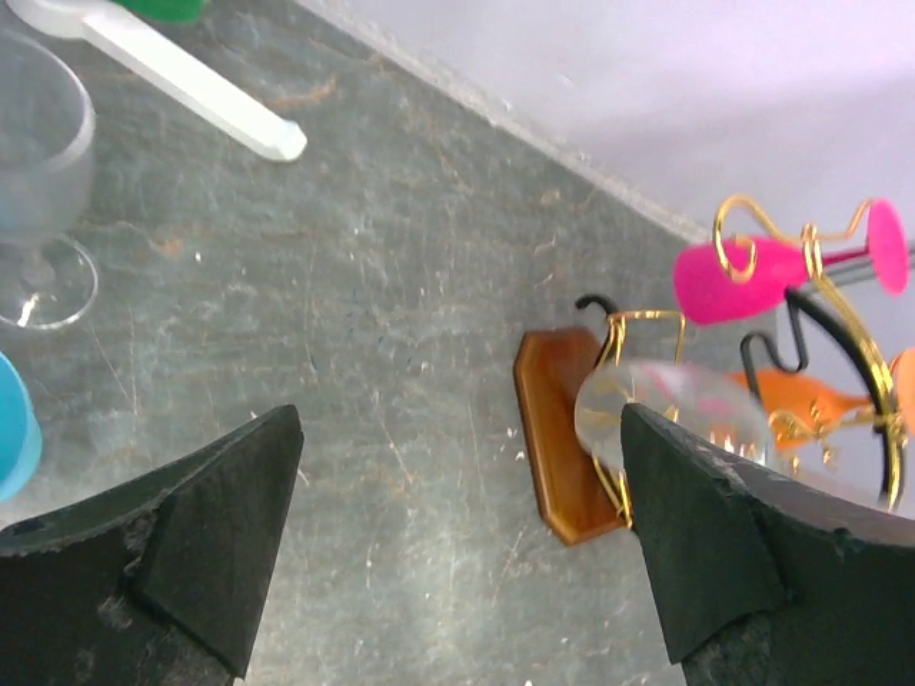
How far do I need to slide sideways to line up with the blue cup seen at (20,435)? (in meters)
left by 0.169 m
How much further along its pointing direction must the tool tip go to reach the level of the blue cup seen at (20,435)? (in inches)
1.1 in
